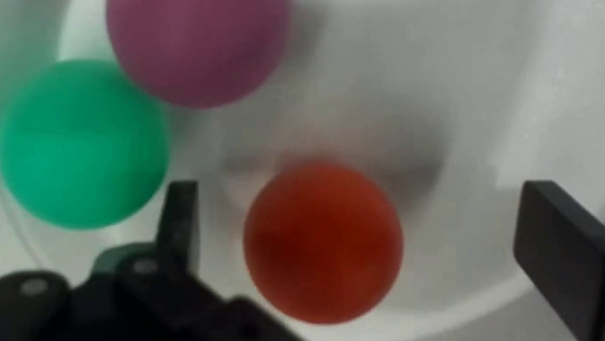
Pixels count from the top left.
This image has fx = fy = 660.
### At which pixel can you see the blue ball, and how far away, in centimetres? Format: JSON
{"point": null, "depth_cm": null}

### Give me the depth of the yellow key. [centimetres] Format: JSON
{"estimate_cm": null}

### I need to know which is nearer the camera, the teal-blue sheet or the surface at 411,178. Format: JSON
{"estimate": null}

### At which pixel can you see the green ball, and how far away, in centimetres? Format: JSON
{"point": [84, 143], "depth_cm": 14}

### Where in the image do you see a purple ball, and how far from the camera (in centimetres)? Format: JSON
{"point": [199, 13], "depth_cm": 13}

